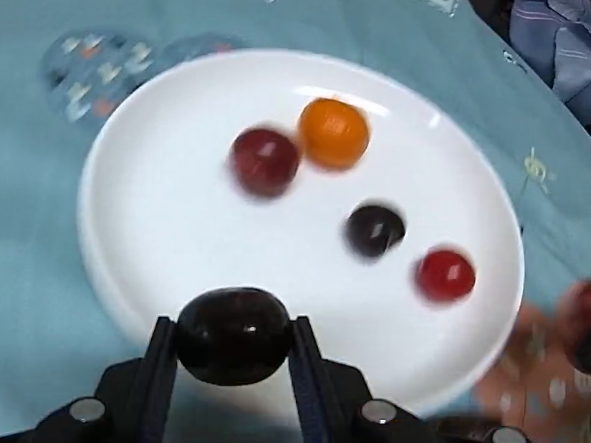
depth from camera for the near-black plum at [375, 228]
About 227 mm.
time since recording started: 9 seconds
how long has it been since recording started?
9 seconds
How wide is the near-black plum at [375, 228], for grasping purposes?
About 31 mm.
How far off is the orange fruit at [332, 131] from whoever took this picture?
About 256 mm.
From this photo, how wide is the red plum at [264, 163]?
About 38 mm.
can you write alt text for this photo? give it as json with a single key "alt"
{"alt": "a gripper holding a dark, shiny fruit-like object above a white plate with other round, colorful items on a blue-green patterned cloth"}
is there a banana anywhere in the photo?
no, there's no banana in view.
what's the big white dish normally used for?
it's normally used for holding or serving food.
